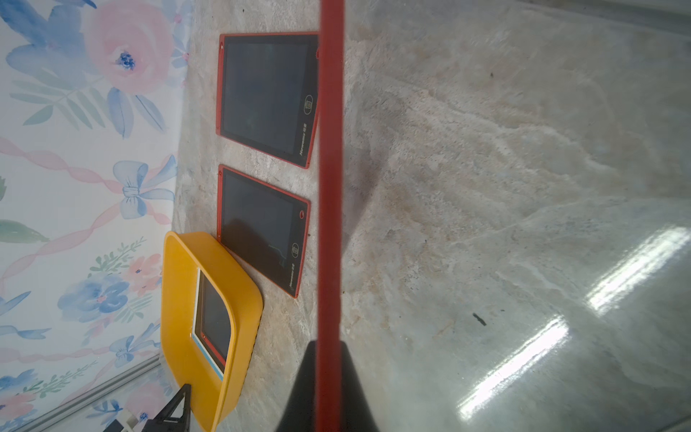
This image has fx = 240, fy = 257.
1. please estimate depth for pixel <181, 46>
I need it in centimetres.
48.4
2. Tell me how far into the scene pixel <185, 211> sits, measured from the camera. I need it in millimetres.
600
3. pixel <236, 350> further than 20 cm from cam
yes
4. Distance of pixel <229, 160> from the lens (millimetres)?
448
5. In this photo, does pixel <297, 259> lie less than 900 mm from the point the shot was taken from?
yes
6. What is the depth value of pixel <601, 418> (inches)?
7.6
